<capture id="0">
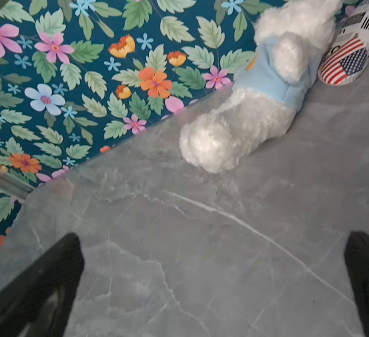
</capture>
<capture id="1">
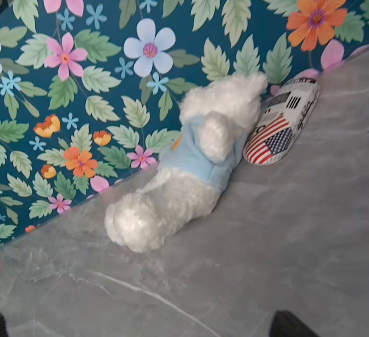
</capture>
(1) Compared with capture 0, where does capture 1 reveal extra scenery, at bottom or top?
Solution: top
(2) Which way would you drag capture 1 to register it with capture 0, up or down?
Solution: up
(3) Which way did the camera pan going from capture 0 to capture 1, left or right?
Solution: right
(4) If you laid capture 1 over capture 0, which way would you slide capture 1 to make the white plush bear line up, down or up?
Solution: up
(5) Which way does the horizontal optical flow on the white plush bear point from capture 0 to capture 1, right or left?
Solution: left
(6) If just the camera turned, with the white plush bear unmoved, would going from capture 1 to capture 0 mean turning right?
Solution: no
